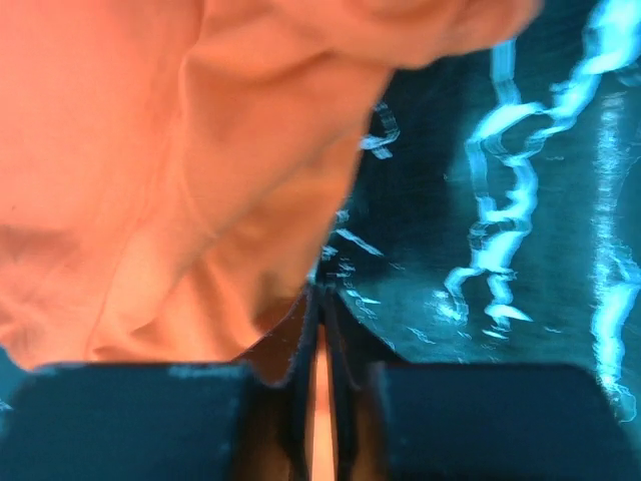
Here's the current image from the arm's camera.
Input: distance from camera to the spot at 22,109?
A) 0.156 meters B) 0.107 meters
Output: A
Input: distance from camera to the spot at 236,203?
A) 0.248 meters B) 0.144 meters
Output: B
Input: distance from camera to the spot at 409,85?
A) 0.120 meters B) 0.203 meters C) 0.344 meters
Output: A
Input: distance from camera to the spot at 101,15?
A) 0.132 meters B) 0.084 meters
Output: A
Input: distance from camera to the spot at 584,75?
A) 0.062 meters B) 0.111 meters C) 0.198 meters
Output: B
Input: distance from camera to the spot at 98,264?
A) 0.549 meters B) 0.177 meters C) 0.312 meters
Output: B
